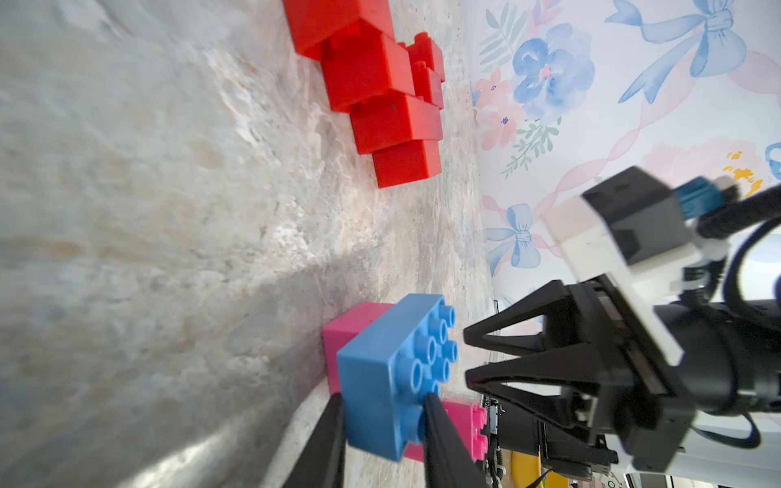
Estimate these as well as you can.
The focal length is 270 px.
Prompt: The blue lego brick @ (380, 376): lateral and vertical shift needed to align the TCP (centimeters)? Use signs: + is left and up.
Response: (+0.1, +2.1)

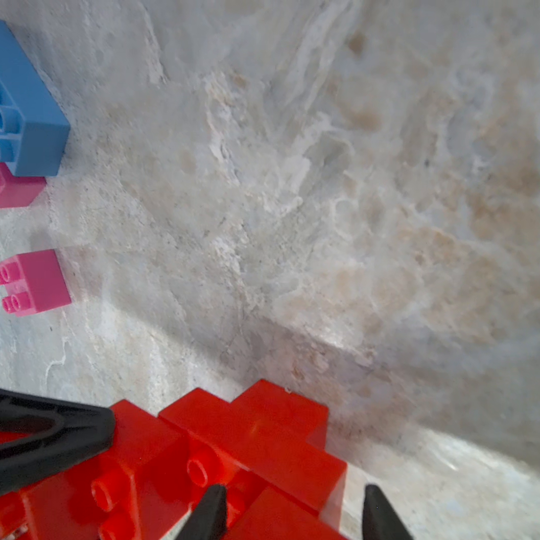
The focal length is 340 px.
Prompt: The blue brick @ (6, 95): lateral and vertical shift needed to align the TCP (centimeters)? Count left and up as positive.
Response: (+12.8, +9.8)

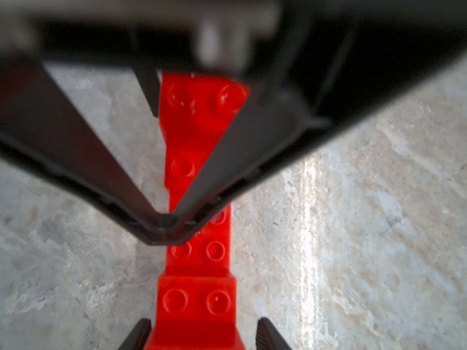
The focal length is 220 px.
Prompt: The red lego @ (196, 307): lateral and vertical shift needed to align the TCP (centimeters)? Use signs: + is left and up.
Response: (+0.3, +2.1)

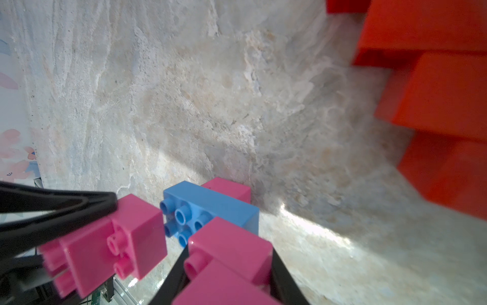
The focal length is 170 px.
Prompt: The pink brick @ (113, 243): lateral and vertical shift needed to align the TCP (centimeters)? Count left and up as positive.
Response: (+5.8, +1.5)

